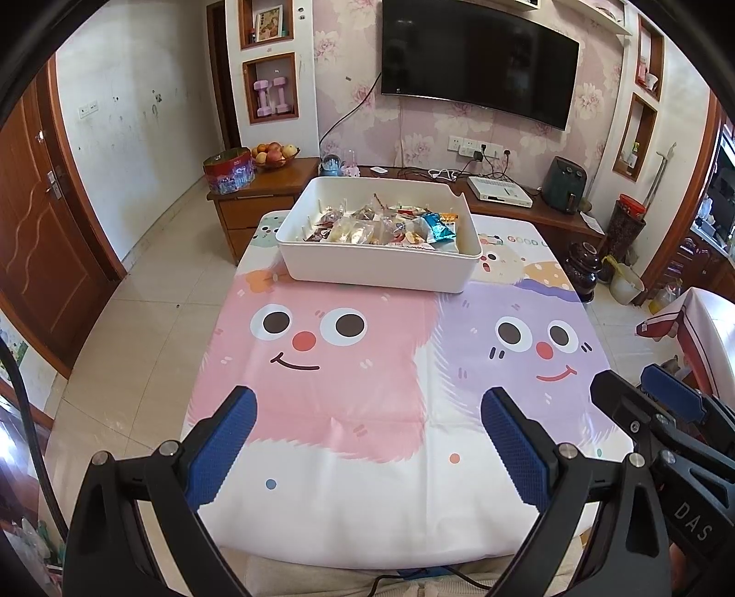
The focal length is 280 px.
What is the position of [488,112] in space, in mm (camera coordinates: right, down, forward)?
(674, -1092, 1162)

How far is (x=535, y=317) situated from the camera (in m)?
0.413

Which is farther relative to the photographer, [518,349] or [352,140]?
[352,140]

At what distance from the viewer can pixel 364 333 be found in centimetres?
39.9

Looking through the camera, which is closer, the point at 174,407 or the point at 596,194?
the point at 174,407

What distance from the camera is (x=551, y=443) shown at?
0.067m

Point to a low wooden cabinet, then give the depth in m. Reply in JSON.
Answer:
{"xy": [257, 197], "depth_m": 1.147}

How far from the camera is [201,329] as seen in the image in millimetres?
1217

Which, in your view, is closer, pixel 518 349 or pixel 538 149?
pixel 518 349

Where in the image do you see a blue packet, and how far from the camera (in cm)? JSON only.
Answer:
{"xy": [438, 227], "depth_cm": 43.4}

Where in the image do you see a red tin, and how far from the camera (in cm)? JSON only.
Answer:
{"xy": [228, 171], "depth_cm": 102.4}

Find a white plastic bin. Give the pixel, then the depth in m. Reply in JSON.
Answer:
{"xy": [377, 264], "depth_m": 0.410}

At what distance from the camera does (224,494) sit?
0.815 feet

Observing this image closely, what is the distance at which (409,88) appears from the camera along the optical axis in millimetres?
1082

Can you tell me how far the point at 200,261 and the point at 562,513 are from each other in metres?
1.890

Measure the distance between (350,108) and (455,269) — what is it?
4.434 feet

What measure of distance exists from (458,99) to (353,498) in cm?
161.3

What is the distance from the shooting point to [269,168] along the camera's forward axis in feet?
4.100

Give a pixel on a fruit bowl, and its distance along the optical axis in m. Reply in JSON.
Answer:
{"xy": [273, 153], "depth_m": 1.173}

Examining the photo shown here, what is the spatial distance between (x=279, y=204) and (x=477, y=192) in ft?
3.185

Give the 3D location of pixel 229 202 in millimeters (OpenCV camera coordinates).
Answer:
(-643, -517, 1164)

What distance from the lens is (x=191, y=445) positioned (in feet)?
0.222
